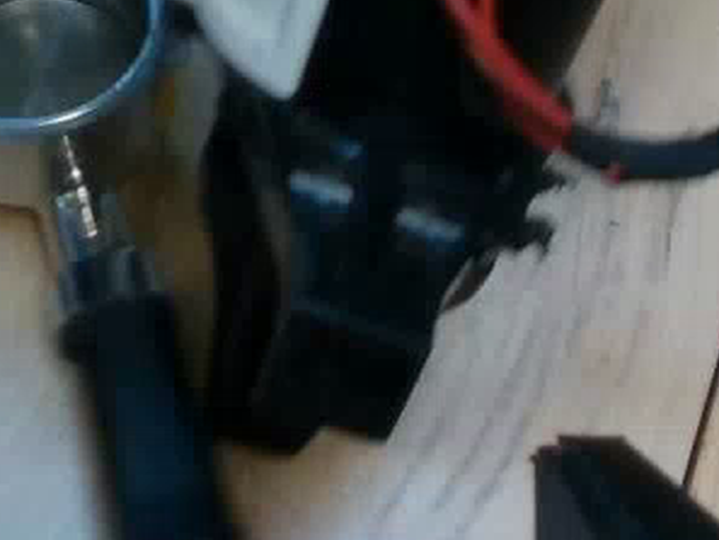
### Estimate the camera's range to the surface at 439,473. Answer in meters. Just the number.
0.313

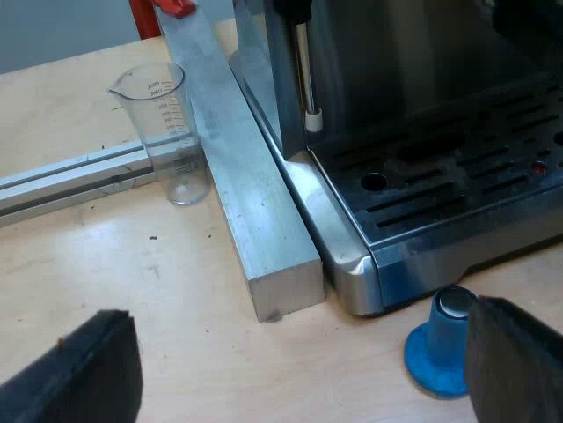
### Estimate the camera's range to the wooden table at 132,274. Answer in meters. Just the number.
0.425

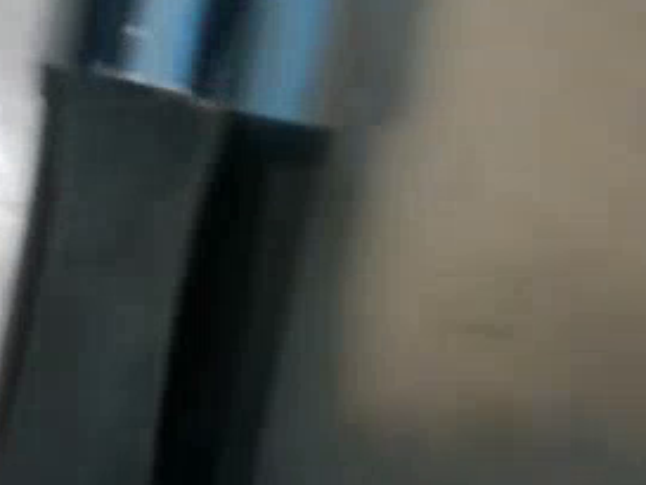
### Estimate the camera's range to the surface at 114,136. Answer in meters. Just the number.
0.108

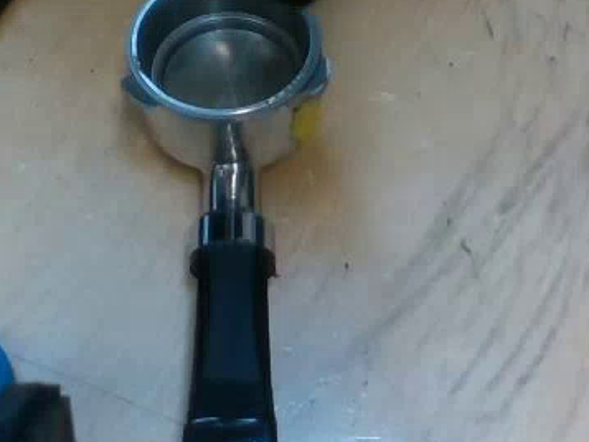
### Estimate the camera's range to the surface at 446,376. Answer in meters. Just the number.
0.303

